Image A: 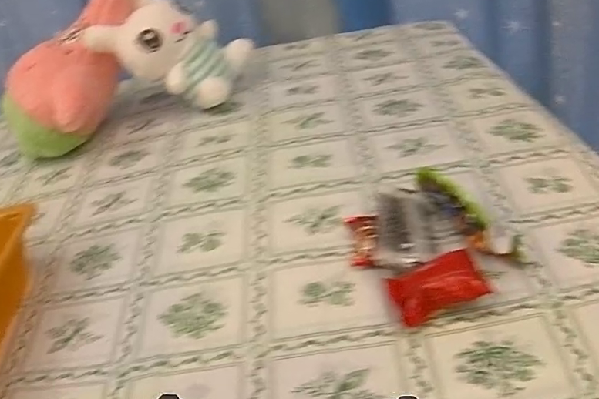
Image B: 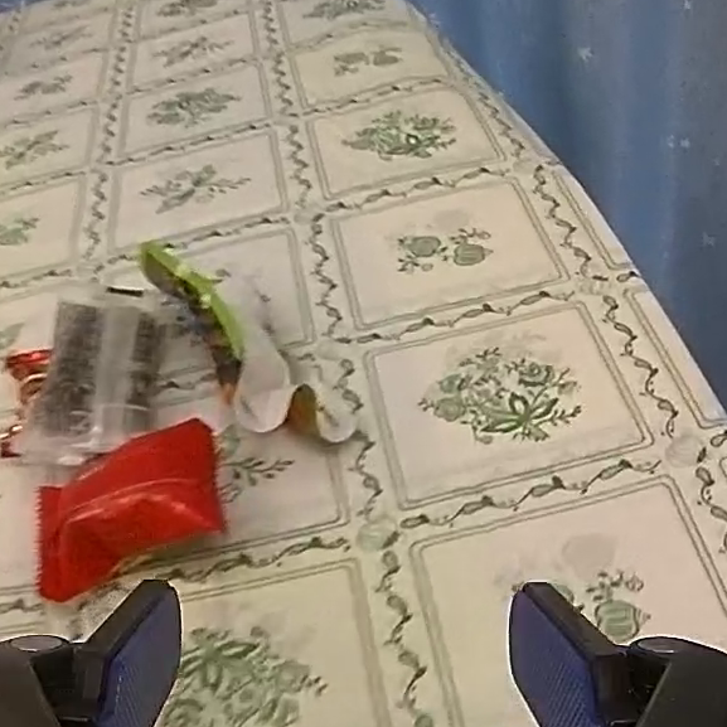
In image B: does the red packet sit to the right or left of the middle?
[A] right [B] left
[B]
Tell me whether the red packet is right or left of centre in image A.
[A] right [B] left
[A]
